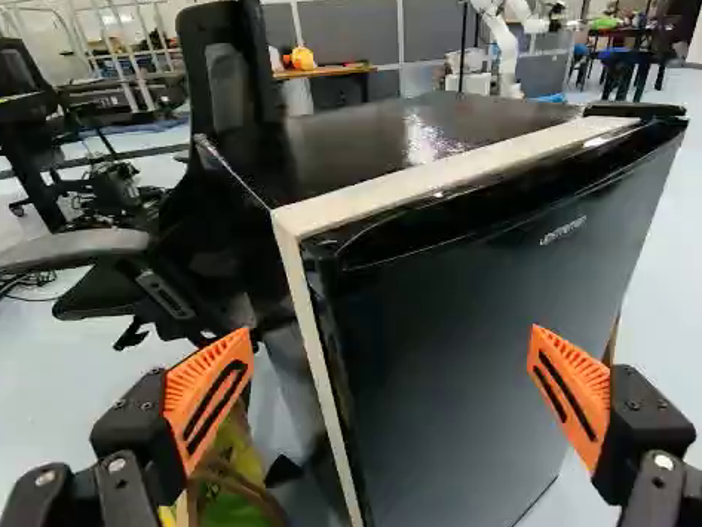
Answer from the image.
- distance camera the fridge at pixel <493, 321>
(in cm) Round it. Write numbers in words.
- Thirty-one centimetres.
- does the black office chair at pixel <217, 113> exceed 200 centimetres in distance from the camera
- No.
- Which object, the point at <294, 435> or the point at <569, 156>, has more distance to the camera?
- The point at <294, 435>.
